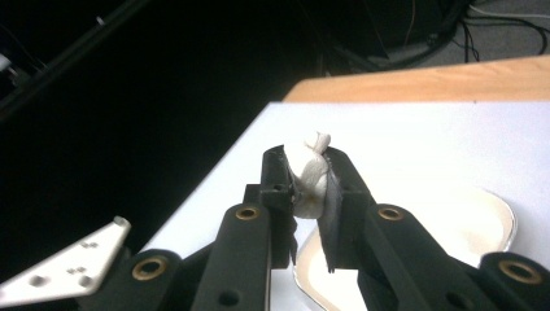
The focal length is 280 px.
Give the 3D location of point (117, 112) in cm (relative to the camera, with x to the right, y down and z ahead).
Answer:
(-35.4, -9.7, 63.2)

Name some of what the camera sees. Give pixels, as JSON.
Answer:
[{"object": "white marshmallow", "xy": [308, 175]}]

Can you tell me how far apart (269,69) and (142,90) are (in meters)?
0.36

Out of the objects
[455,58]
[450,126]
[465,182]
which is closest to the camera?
[465,182]

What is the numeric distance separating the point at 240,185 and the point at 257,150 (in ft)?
0.27

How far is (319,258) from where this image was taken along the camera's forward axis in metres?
0.29

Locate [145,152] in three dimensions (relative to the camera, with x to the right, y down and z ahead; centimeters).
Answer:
(-30.9, -0.7, 67.6)

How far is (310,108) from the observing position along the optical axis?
0.51 m

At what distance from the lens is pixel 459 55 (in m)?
1.41

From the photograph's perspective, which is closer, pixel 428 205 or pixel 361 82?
pixel 428 205

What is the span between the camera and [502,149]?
257 mm

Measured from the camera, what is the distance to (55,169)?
58.8 centimetres

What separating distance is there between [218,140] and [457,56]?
4.395ft

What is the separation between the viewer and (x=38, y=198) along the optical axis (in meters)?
0.58

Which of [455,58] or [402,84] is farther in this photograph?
[455,58]

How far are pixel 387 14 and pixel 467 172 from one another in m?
1.32

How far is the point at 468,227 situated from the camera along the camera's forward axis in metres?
0.23

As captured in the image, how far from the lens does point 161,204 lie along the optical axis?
71.2 cm
